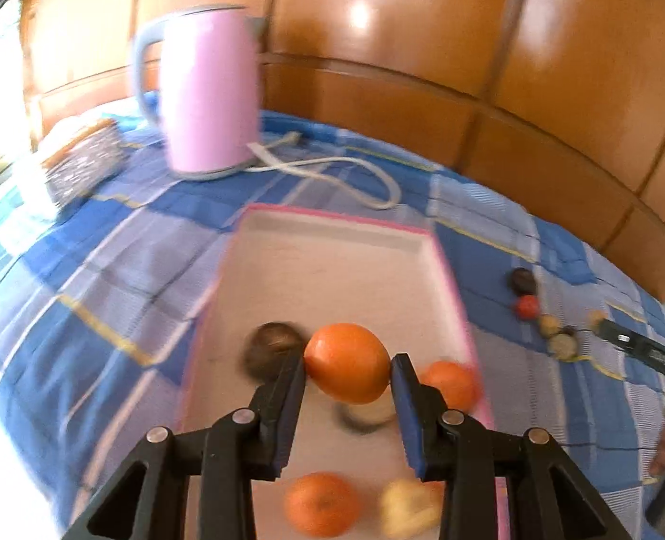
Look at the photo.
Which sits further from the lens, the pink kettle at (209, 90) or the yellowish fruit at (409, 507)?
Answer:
the pink kettle
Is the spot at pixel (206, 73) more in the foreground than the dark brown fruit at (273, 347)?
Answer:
no
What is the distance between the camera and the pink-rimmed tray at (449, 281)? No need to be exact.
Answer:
10 inches
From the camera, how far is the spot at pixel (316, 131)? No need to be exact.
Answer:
19 inches
